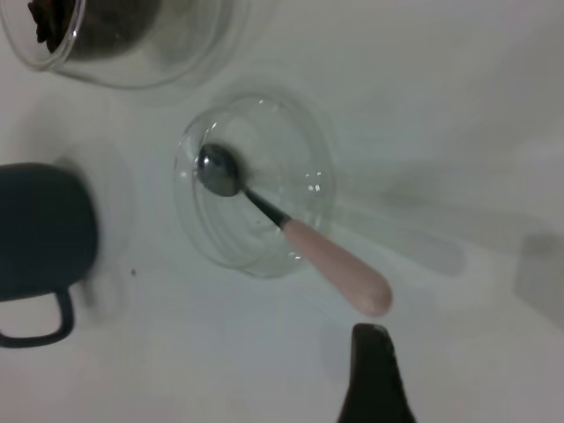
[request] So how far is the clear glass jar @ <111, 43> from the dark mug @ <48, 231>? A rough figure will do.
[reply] 16cm
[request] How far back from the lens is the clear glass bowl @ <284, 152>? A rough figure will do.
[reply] 25cm
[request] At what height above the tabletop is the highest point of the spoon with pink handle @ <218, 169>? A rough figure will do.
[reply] 5cm
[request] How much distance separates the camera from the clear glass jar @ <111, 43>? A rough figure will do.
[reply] 23cm
